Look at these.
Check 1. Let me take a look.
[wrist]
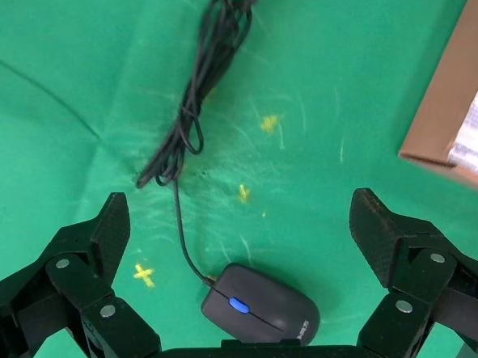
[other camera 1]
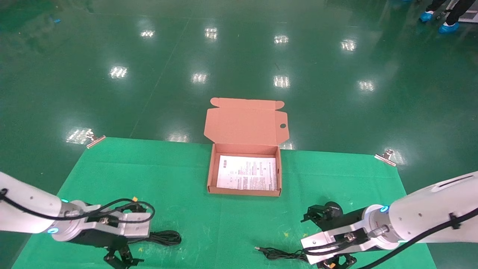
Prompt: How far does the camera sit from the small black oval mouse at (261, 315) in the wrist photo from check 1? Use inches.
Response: 10.8

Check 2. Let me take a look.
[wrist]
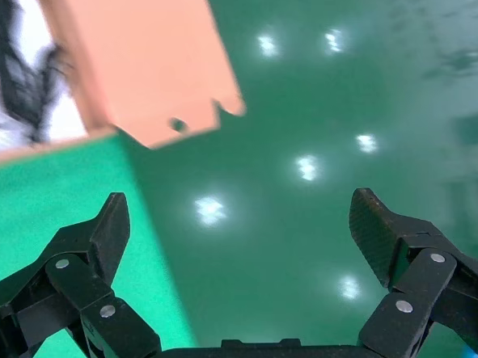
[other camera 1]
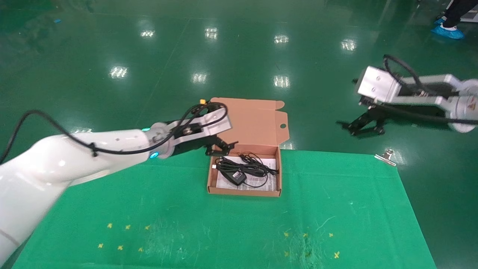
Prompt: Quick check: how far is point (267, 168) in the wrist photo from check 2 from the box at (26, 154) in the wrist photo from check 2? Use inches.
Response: 16.7

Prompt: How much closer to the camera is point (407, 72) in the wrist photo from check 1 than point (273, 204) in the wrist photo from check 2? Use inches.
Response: 15.6

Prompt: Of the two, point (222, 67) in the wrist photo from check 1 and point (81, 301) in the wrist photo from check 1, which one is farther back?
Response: point (222, 67) in the wrist photo from check 1

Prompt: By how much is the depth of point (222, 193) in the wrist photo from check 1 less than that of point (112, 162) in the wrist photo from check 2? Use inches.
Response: 9.0

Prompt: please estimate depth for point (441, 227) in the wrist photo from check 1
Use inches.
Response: 13.6

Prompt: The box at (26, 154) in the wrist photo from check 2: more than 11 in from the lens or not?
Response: yes

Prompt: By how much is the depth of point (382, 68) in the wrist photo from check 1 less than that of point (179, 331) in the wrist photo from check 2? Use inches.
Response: 8.8

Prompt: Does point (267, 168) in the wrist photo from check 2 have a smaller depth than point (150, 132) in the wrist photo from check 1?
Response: no

